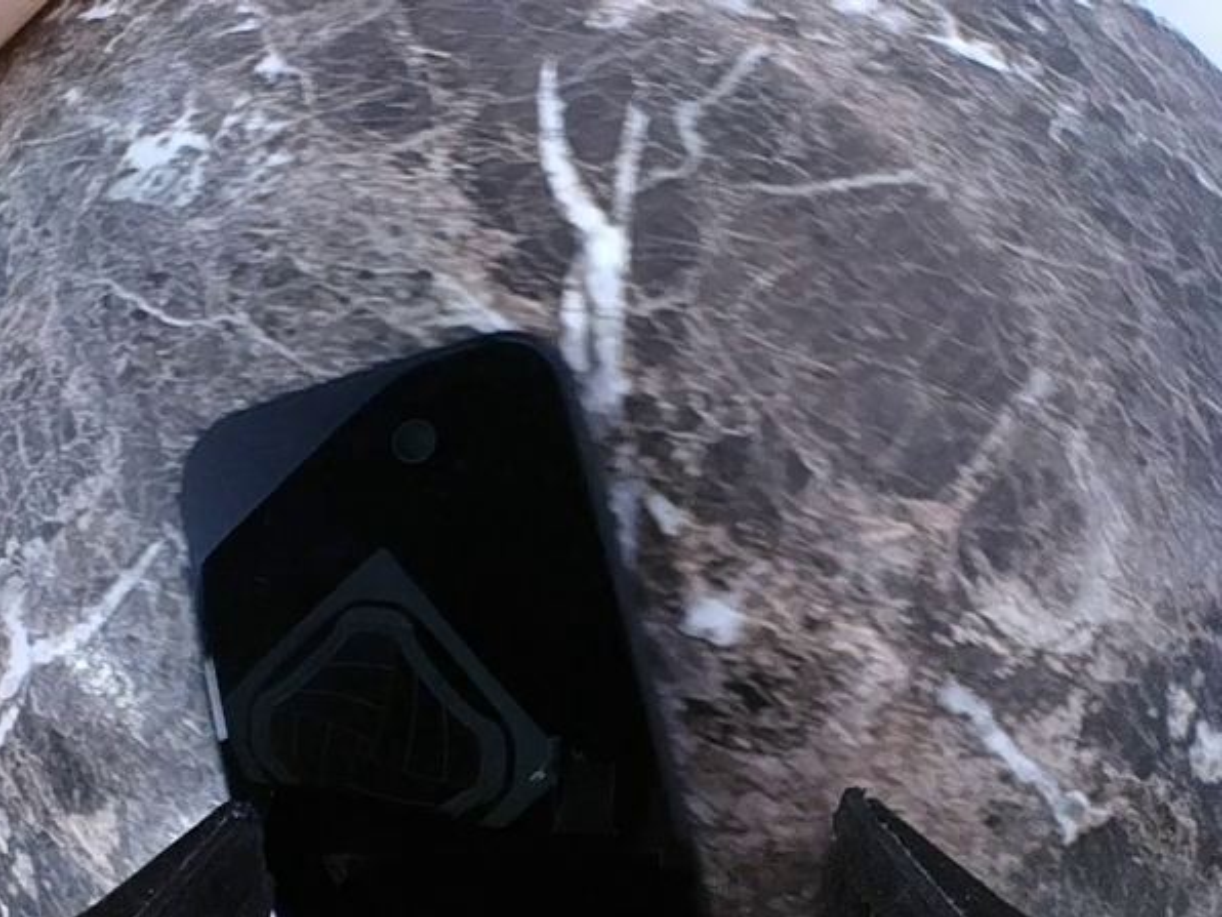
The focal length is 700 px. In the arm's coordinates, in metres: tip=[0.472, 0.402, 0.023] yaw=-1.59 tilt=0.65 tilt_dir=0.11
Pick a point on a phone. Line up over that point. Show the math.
Phone: at (439, 727)
Going straight down, the gripper lands at: (552, 843)
Offset right in the image: about -0.016 m
Offset up in the image: about 0.018 m
Image right, in the arm's axes = (cos(yaw), sin(yaw)) = (cos(-1.59), sin(-1.59)) = (-0.019, -1.000)
Image up, in the arm's axes = (-sin(yaw), cos(yaw)) = (1.000, -0.019)
Move = offset right * image right + offset up * image up = -0.016 * (-0.019, -1.000) + 0.018 * (1.000, -0.019) = (0.018, 0.016) m
Goal = tip + move = (0.472, 0.402) + (0.018, 0.016) = (0.490, 0.418) m
Distance to move = sqrt(0.018^2 + 0.016^2) = 0.024 m
Lined up already (within 0.02 m)? 0.024 >= 0.02, so no
